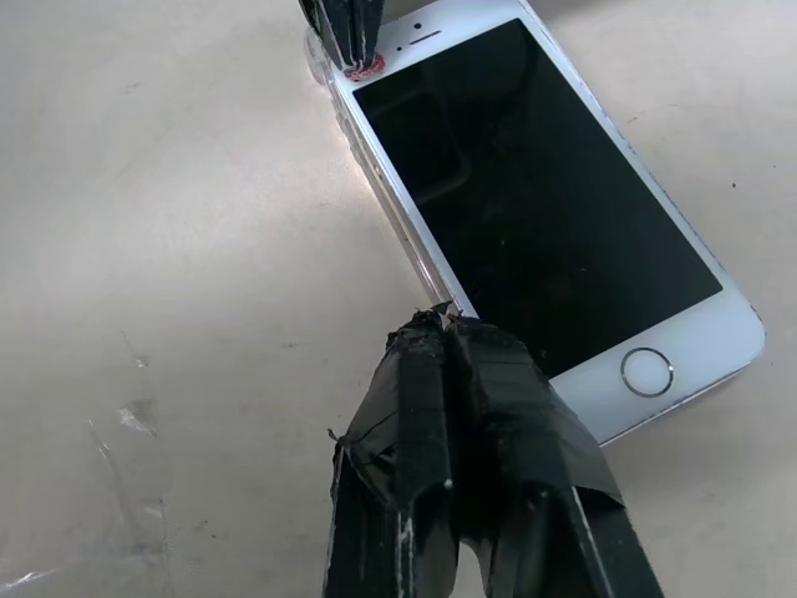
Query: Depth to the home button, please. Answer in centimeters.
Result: 10.0 cm
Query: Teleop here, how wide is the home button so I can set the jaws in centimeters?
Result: 1.1 cm
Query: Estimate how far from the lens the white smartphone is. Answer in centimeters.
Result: 11.2 cm
